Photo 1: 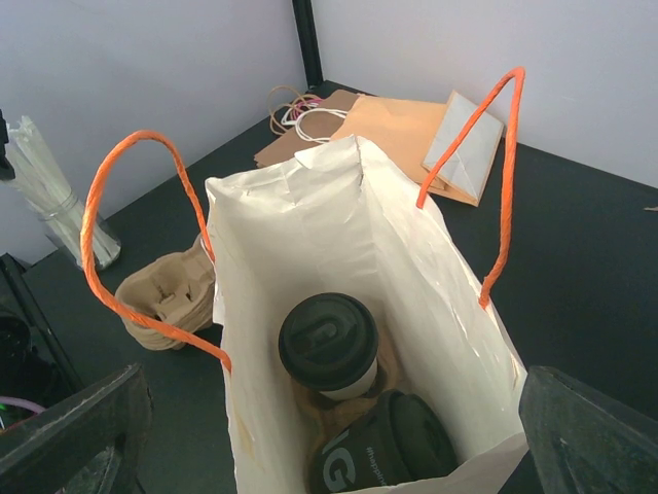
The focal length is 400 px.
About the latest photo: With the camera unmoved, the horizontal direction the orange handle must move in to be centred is left.
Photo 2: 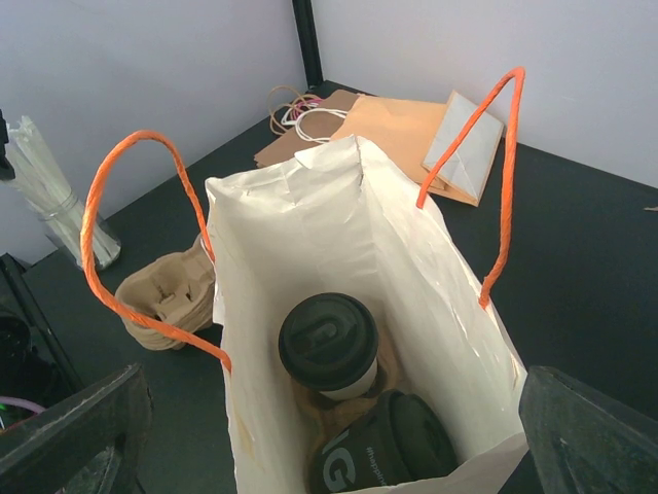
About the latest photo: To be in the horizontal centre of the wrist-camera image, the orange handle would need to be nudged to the left.
